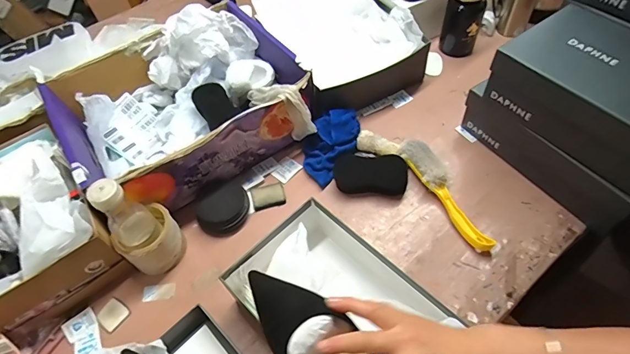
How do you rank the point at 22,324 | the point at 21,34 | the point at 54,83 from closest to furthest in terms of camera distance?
the point at 22,324 < the point at 54,83 < the point at 21,34

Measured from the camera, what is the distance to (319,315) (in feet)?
1.289

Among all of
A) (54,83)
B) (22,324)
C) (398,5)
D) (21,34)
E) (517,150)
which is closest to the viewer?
(22,324)

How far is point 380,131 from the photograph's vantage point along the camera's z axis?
29.96 inches

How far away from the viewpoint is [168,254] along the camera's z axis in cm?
59.1

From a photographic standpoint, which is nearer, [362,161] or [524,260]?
[524,260]

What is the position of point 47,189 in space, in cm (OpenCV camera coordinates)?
(-37.8, 1.8, 54.8)

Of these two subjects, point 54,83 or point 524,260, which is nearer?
point 524,260

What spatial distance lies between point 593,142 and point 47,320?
0.815 meters

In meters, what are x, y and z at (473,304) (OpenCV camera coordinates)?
(0.225, 0.182, 0.552)

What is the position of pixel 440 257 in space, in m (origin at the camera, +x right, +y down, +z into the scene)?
(0.195, 0.125, 0.601)

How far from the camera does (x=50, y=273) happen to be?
1.802 feet

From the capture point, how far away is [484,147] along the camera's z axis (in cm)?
71.7

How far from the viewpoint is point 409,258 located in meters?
0.604

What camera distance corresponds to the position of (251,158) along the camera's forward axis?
70.8cm

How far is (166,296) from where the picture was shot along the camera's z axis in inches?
23.72

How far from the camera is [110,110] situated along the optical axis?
2.327ft

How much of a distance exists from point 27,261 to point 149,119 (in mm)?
346

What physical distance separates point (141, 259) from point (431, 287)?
43.2cm

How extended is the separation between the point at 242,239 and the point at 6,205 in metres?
0.346

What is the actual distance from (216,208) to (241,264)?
0.482 feet

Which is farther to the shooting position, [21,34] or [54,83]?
[21,34]

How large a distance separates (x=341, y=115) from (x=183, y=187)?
12.08 inches
